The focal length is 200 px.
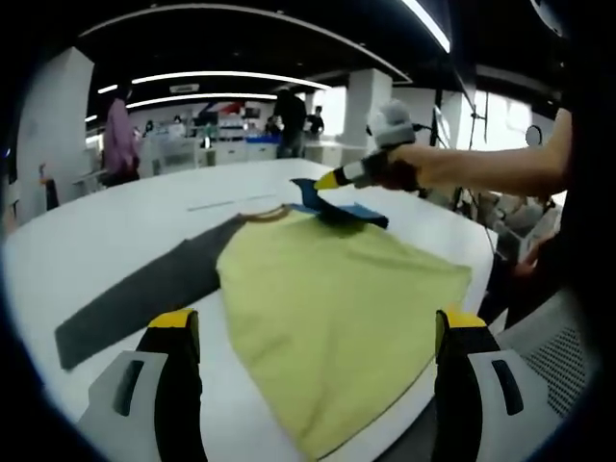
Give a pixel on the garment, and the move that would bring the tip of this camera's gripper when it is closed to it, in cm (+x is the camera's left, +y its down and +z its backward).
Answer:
[338,298], offset (-2.9, 3.9, -11.6)

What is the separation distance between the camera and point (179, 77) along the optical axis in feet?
11.178

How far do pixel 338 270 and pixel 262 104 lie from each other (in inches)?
255.21

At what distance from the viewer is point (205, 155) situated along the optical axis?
2.014 m

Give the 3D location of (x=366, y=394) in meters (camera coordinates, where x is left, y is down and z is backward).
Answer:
(-0.044, 0.148, -0.131)

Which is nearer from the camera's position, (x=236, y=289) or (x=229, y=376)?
(x=229, y=376)

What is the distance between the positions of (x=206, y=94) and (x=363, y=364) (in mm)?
6823

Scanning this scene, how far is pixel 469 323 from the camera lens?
0.237ft

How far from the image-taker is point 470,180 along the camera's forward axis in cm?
21.2

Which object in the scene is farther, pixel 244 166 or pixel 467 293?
pixel 244 166

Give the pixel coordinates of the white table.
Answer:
(115,227)

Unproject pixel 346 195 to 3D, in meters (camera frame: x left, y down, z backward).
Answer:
(-0.091, -0.094, -0.627)

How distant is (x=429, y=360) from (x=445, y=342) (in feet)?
0.456

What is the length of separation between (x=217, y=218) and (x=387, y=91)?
5022 millimetres

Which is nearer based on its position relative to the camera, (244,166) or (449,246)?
(449,246)

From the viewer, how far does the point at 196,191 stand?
576 millimetres

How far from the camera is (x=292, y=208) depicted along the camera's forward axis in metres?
0.474

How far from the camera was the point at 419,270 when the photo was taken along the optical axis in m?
0.299

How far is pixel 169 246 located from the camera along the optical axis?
0.970ft
